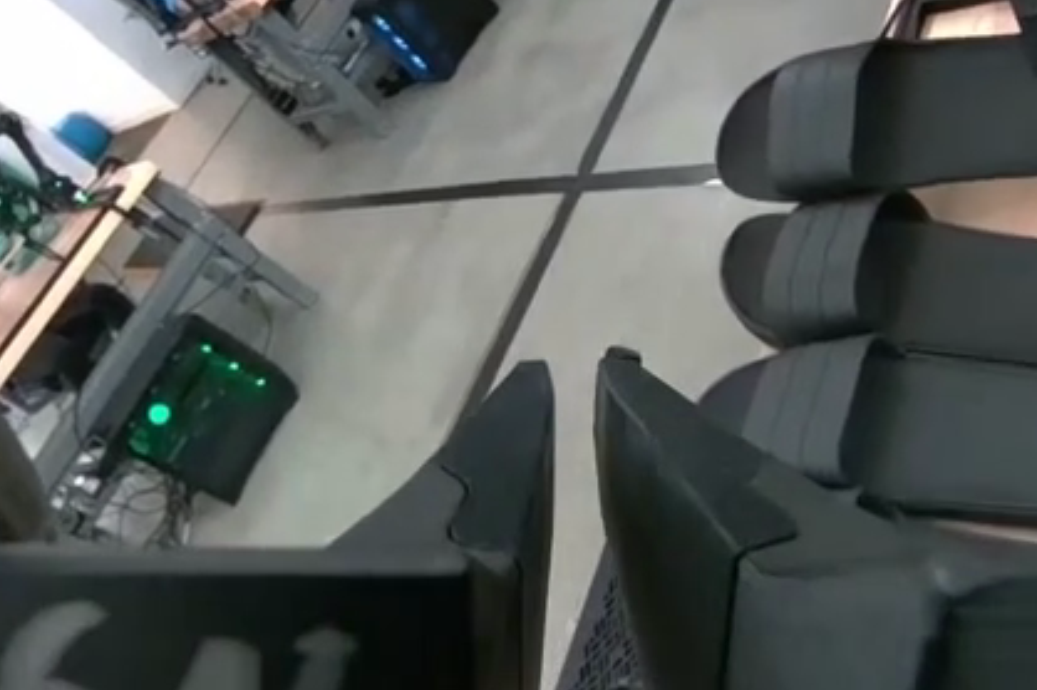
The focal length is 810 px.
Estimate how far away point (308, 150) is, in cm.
427.6
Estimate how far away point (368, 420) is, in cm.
255.6
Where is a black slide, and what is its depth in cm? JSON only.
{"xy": [881, 115], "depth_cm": 52.0}
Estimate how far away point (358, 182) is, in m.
3.669
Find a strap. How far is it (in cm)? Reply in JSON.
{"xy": [800, 410], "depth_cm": 44.5}
